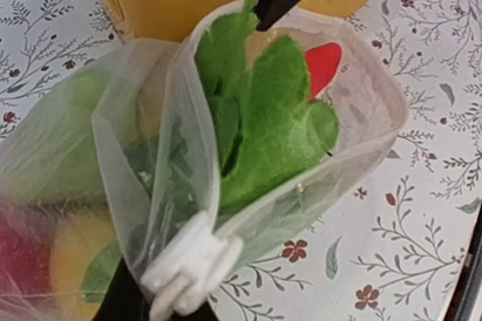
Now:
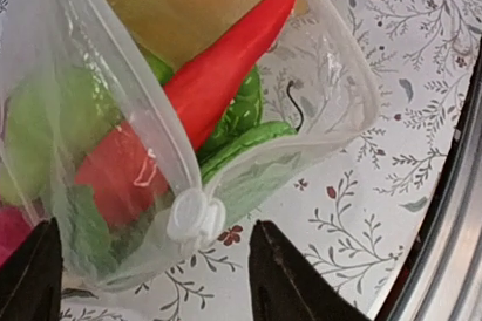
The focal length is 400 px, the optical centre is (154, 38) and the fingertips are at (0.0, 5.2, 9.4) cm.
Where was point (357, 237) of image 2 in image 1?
[420, 242]
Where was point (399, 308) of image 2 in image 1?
[465, 311]
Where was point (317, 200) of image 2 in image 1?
[378, 208]
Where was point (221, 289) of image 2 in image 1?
[291, 310]
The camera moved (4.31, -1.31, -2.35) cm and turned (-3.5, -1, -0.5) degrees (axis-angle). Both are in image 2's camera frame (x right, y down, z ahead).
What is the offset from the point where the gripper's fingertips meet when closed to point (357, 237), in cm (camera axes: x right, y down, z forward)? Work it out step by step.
Match in image 1: (420, 242)
Lens distortion: too large to triangulate
Depth ~ 24.9 cm
Right of the camera ~ 15.2 cm
Down from the camera ~ 15.0 cm
From the fingertips = (right, down, depth) - fingertips = (15.2, 15.0, 24.9) - (0.0, 5.2, 9.4) = (15.2, 9.8, 15.5) cm
If I closed now, would that point be between the fingertips? no
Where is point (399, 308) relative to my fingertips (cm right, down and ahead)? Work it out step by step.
Match in image 1: (465, 311)
Lens distortion: too large to triangulate
Depth ~ 20.6 cm
Right of the camera ~ 17.7 cm
Down from the camera ~ 19.6 cm
From the fingertips = (right, down, depth) - fingertips = (17.7, 19.6, 20.6) - (0.0, 5.2, 9.4) = (17.7, 14.4, 11.2) cm
If I closed now, would that point be between the fingertips? no
